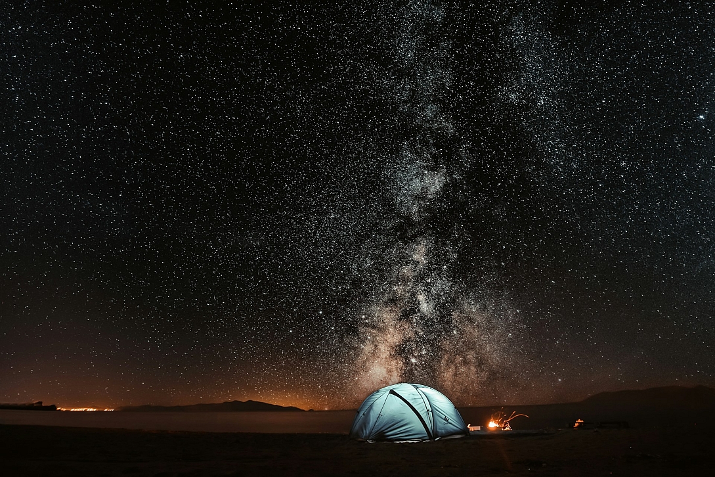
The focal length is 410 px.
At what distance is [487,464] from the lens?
7.95 meters

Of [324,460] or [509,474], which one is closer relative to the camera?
[509,474]

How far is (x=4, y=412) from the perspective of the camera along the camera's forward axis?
53250mm

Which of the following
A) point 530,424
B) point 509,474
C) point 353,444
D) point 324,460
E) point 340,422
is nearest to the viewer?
point 509,474

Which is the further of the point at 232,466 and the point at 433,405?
the point at 433,405

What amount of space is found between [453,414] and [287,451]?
220 inches

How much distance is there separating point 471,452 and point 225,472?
5623 millimetres

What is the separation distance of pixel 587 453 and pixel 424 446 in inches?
150

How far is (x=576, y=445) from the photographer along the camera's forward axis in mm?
10453

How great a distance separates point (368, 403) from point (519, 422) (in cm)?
3992

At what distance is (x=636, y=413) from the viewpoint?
75812 millimetres

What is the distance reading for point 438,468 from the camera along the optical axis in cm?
769

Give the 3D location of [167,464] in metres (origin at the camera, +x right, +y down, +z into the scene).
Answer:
(-3.61, 4.30, 7.86)

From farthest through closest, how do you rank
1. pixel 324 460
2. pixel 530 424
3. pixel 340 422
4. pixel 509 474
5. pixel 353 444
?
pixel 340 422 > pixel 530 424 > pixel 353 444 > pixel 324 460 > pixel 509 474

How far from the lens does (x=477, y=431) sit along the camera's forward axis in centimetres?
1463

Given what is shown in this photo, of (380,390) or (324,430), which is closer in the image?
(380,390)

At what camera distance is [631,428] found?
14.8 meters

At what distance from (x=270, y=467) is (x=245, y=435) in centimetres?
902

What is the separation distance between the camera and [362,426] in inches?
505

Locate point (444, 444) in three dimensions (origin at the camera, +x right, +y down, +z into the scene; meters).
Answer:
(2.35, 5.58, 11.21)

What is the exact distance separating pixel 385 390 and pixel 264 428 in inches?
1344

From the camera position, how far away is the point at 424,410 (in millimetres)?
12445

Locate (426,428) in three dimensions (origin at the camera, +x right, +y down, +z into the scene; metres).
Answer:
(2.02, 5.58, 12.14)
